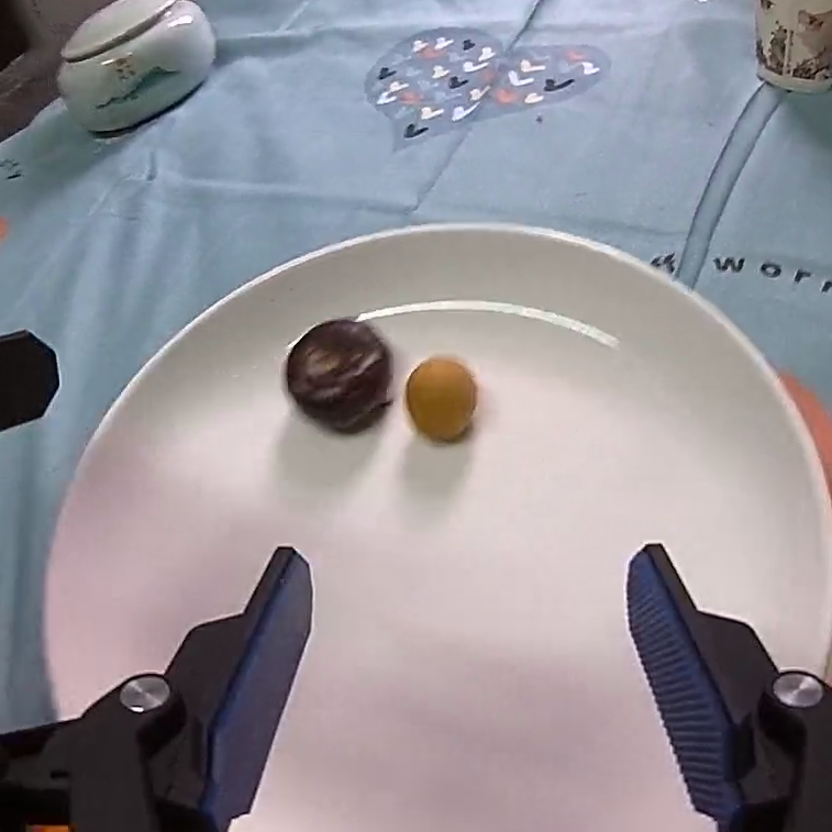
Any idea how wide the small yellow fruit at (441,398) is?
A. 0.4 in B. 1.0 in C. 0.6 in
B
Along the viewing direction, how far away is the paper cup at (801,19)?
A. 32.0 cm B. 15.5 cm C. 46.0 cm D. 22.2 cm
A
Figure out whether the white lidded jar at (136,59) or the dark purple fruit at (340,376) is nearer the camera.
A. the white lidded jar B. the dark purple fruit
B
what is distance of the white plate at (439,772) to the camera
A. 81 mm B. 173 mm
B
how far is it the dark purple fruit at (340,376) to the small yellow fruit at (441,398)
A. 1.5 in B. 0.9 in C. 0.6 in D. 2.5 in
A
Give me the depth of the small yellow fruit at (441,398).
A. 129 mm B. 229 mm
B
